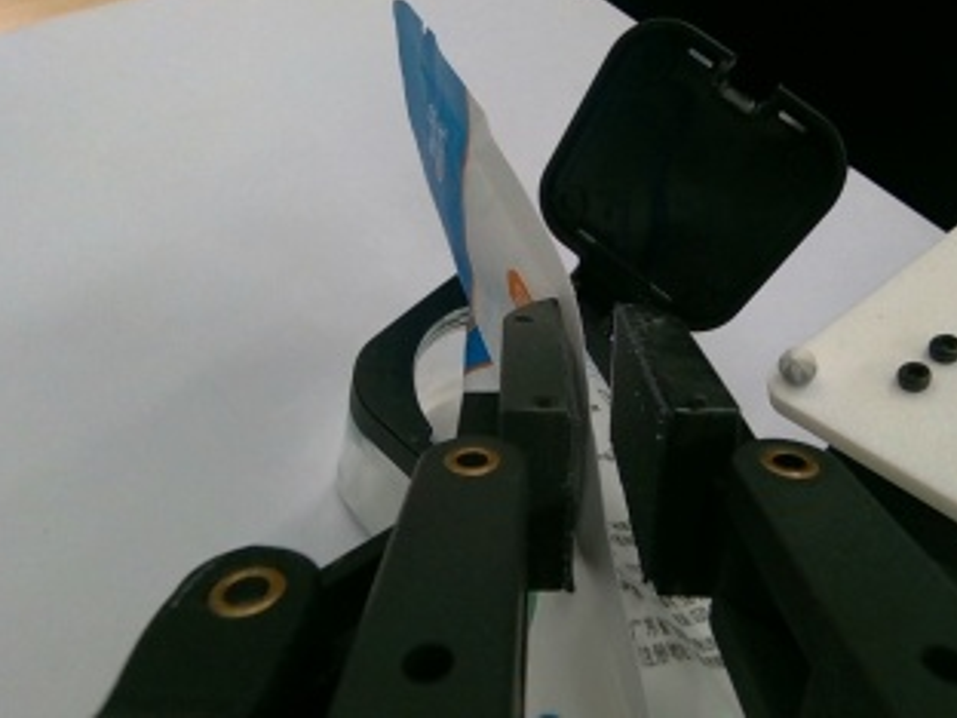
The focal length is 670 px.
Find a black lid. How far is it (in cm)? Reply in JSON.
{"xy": [694, 173], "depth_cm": 18.5}
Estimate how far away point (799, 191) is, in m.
0.173
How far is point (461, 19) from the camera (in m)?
0.435
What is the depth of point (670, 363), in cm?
9.1
